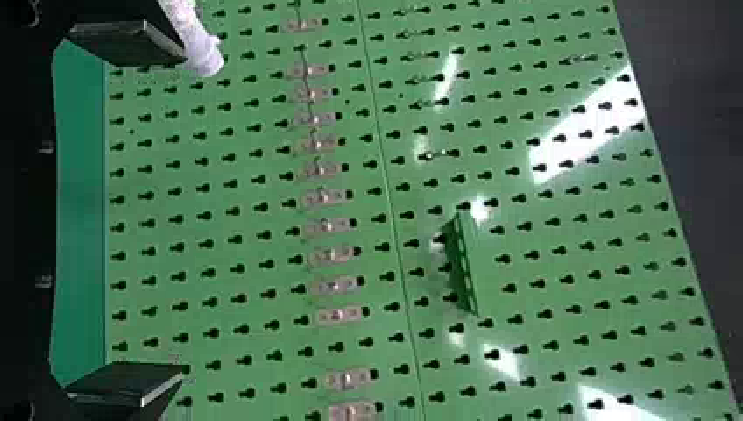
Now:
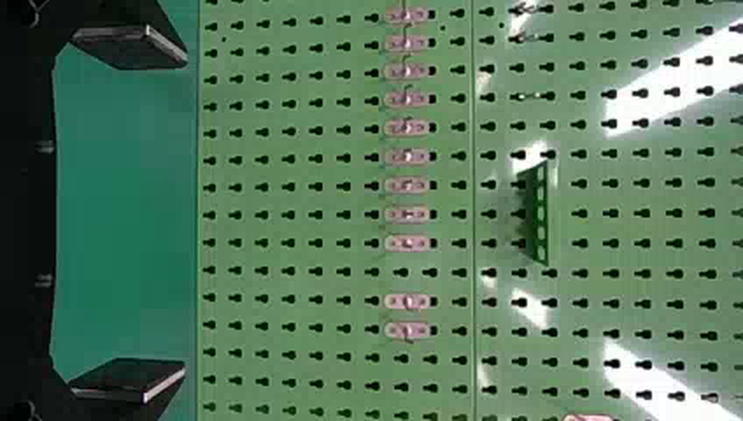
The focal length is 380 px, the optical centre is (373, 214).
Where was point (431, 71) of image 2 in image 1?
[341, 141]
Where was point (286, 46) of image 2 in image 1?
[195, 133]
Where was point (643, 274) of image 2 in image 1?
[574, 310]
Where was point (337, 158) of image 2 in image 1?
[257, 237]
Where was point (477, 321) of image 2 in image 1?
[423, 388]
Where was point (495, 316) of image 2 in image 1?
[440, 379]
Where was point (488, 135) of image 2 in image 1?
[404, 196]
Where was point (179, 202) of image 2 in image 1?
[82, 306]
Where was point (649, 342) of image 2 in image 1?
[595, 380]
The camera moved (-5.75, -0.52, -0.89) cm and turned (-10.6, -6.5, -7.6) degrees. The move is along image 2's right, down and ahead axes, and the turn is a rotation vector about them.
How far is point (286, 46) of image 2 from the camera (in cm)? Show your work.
Same point in image 1: (195, 133)
Lens distortion: small
Without the rotation = (195, 133) rotated by (10.6, 6.5, 7.6) degrees = (253, 40)
Disparity in x = 253 - 286 = -33 px
Pixels from centre = 253 - 373 = -120 px
Depth = (focal length * move right - pixels from centre * move ahead) / disparity = (380 * (-5.75) - (-120) * (-0.89)) / (-33) = (-2185 - 106.8) / (-33) = -2291.8 / (-33) = 69.4 cm
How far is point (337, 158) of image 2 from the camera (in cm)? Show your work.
Same point in image 1: (257, 237)
Lens distortion: small
Without the rotation = (257, 237) rotated by (10.6, 6.5, 7.6) degrees = (305, 154)
Disparity in x = 305 - 337 = -32 px
Pixels from centre = 305 - 373 = -68 px
Depth = (focal length * move right - pixels from centre * move ahead) / disparity = (380 * (-5.75) - (-68) * (-0.89)) / (-32) = (-2185 - 60.52) / (-32) = -2245.52 / (-32) = 70.2 cm
